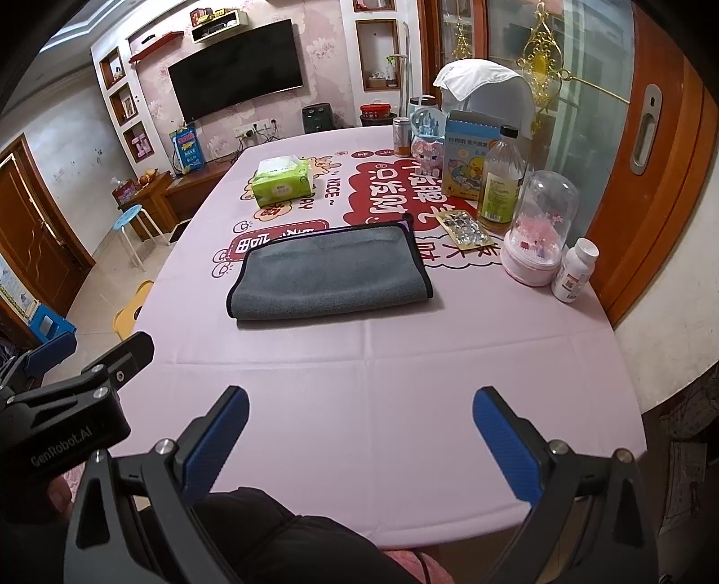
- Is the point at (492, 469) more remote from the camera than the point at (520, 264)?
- No.
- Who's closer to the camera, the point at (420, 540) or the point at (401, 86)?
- The point at (420, 540).
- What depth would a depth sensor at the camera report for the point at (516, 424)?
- 77 mm.
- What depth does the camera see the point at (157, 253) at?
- 1875 mm.
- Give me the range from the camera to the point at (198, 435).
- 71 mm.
